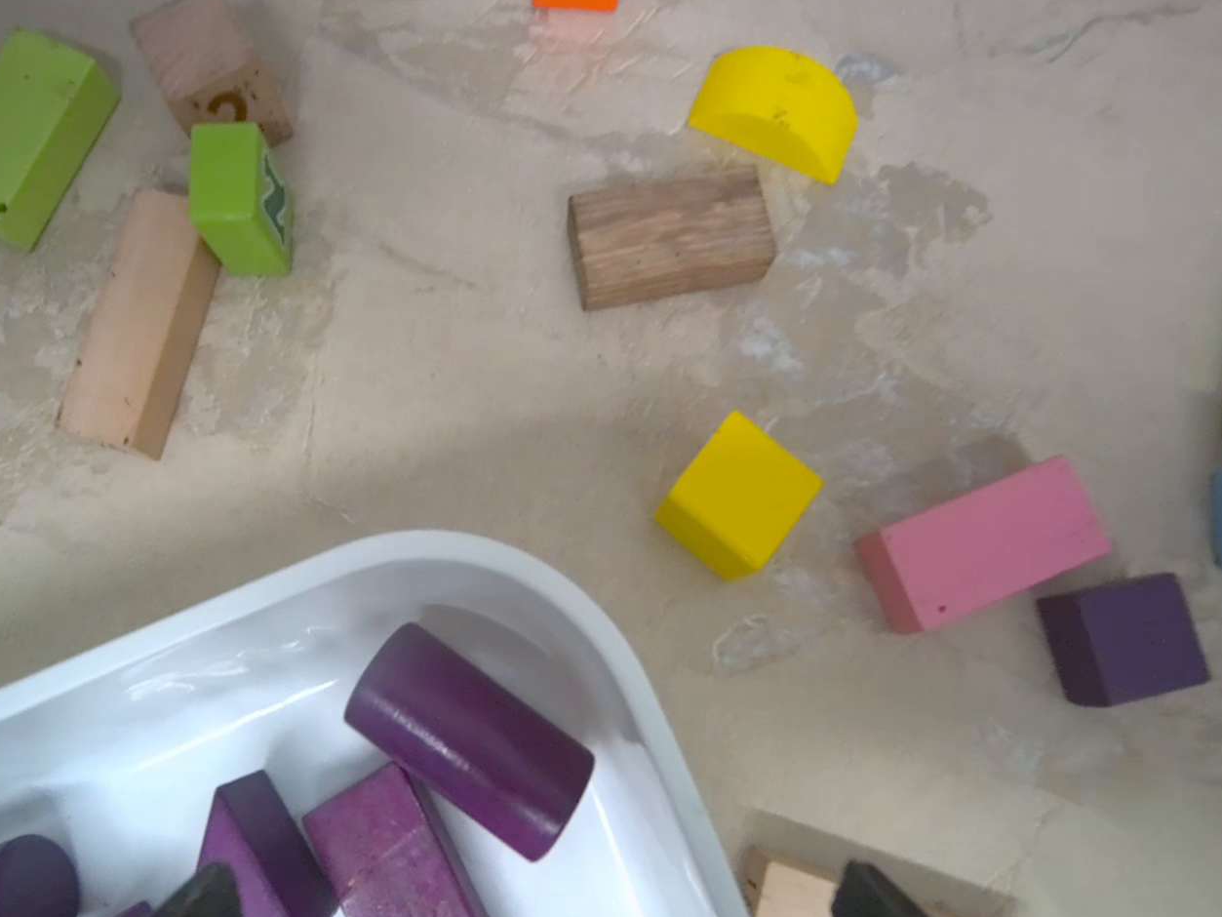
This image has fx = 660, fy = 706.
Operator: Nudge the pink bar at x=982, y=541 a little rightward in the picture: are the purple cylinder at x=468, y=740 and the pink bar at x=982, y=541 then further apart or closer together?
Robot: Further apart.
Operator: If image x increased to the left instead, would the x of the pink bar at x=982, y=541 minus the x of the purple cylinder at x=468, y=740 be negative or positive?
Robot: Negative.
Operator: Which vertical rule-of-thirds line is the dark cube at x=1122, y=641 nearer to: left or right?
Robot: Right.
